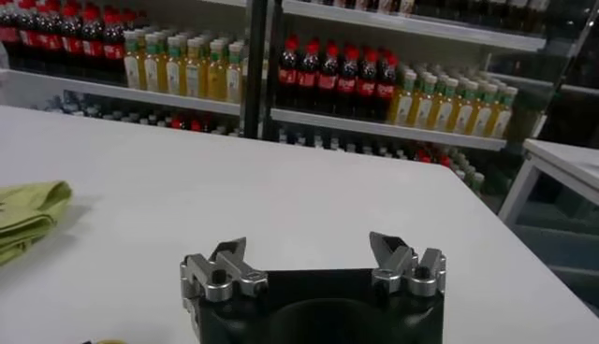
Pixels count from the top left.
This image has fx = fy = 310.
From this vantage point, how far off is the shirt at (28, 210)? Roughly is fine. about 0.34 m
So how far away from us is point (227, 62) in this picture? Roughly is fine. about 1.12 m
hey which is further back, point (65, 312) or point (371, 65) point (371, 65)
